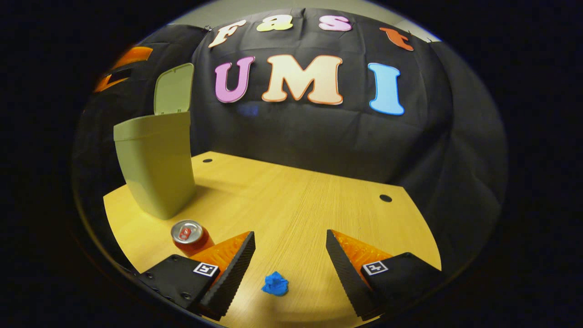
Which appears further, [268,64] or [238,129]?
[238,129]

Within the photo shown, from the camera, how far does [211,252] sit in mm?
87

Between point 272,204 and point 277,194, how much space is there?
0.06 metres

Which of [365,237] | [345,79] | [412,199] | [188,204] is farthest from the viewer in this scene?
[412,199]

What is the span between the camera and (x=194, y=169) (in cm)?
61.2

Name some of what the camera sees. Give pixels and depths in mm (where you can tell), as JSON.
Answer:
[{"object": "red pop can", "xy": [191, 238]}, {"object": "wooden table", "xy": [310, 201], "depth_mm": 478}, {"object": "blue crumpled paper", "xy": [275, 284]}, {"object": "pale green desktop bin", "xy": [155, 169]}]

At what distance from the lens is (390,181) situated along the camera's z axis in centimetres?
61.8

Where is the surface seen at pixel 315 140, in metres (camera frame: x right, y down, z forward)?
(0.112, -0.149, 0.658)

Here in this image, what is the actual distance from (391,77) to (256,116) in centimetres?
73.3

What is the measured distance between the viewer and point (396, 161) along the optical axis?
1.876 ft

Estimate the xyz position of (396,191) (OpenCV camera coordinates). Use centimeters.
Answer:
(51.0, 13.0, 55.9)

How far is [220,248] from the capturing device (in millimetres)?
97

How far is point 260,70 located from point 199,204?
0.74m

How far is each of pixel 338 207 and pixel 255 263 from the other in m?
0.32

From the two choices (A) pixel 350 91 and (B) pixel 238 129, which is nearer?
(A) pixel 350 91

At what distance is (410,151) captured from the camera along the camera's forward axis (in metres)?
0.53

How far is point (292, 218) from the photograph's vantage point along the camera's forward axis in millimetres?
388

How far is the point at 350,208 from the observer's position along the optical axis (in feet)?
1.45
